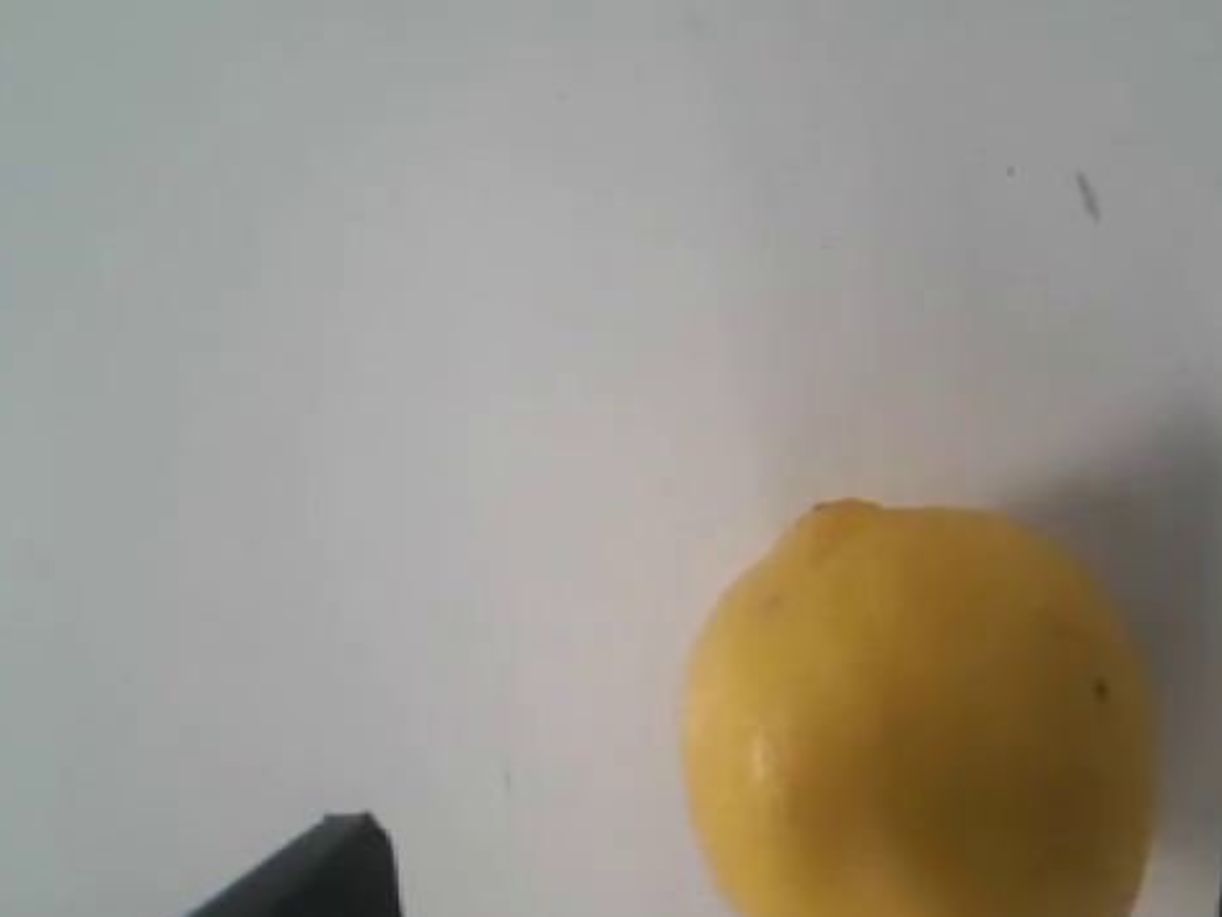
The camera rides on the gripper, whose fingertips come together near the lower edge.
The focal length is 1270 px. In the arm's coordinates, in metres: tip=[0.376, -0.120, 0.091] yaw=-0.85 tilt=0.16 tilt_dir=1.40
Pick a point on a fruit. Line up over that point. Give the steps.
Fruit: pixel (922, 768)
Where the gripper would land: (827, 822)
Error right in the picture ~ 0.010 m
Error up in the picture ~ 0.007 m
Picture right, in the arm's axes = (cos(yaw), sin(yaw)) = (cos(-0.85), sin(-0.85)) = (0.660, -0.751)
Picture up, in the arm's axes = (-sin(yaw), cos(yaw)) = (0.751, 0.660)
Move = error right * picture right + error up * picture up = 0.010 * (0.660, -0.751) + 0.007 * (0.751, 0.660) = (0.012, -0.003) m
Goal = tip + move = (0.376, -0.120) + (0.012, -0.003) = (0.388, -0.123) m
Distance to move = sqrt(0.012**2 + (-0.003)**2) = 0.012 m
Lined up to begin with (within 0.02 m)? 0.012 < 0.02, so yes
